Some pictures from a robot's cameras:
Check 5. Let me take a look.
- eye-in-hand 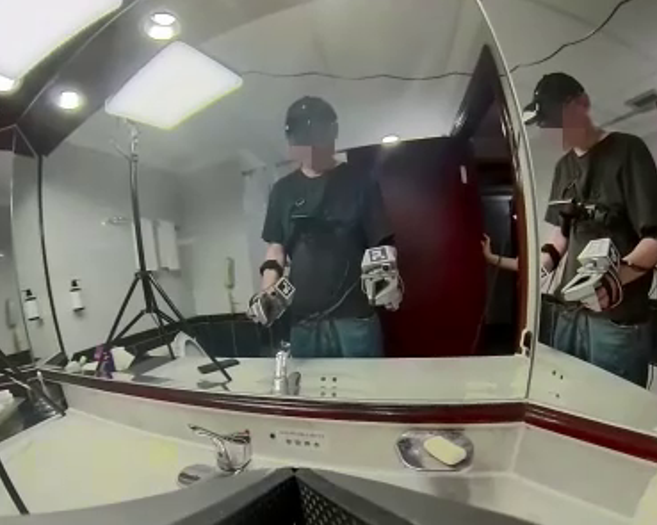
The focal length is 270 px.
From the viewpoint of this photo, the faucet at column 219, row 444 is 12 inches away.
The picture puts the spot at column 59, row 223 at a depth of 41 inches.
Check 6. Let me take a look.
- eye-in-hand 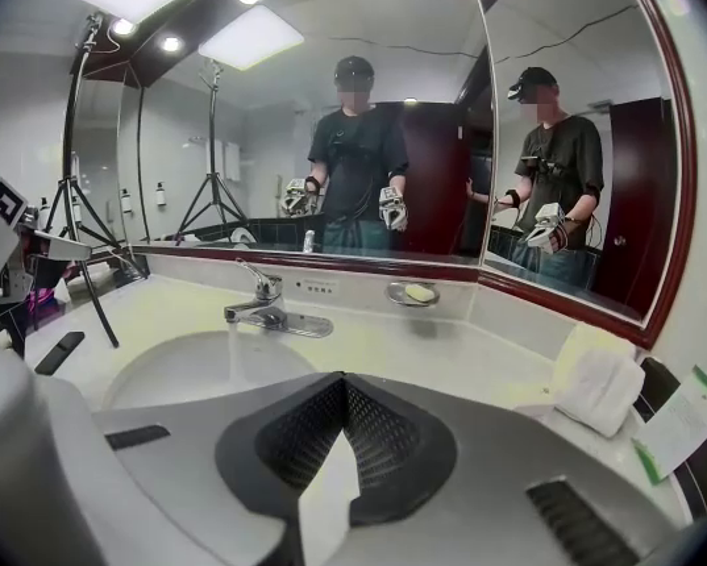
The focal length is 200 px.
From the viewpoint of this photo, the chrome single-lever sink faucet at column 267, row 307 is 15 inches away.
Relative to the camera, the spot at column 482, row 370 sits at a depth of 12 inches.
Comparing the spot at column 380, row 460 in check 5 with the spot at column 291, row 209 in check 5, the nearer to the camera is the spot at column 380, row 460 in check 5.
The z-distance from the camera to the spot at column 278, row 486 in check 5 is 3 inches.
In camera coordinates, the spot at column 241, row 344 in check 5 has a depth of 78 inches.
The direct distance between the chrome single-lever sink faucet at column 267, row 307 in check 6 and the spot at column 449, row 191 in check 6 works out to 65 inches.
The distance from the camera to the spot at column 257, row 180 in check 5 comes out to 81 inches.
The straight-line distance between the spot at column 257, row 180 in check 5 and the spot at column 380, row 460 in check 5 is 81 inches.
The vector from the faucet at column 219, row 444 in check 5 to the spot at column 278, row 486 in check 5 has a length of 12 inches.
